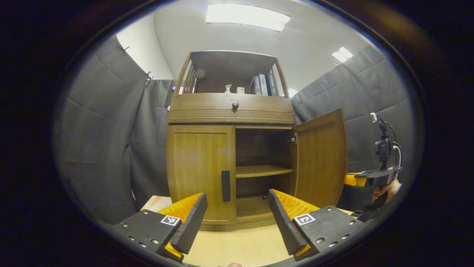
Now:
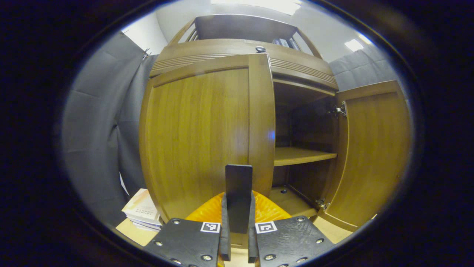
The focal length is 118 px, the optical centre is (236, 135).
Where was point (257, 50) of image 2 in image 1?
[233, 106]
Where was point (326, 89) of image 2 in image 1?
[284, 125]
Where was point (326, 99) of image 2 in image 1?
[286, 131]
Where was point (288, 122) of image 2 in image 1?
[266, 145]
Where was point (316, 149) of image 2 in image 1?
[282, 166]
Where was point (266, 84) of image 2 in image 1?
[231, 139]
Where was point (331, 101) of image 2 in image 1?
[289, 133]
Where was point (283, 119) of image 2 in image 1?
[262, 143]
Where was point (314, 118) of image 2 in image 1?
[281, 143]
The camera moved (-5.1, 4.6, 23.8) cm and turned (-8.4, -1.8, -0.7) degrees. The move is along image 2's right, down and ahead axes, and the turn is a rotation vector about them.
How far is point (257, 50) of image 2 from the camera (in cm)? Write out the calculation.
Match in image 1: (233, 106)
Lens distortion: too large to triangulate
Estimated depth ≈ 24.4 cm
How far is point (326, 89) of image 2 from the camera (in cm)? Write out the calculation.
Match in image 1: (284, 125)
Lens distortion: too large to triangulate
Estimated depth ≈ 28.3 cm
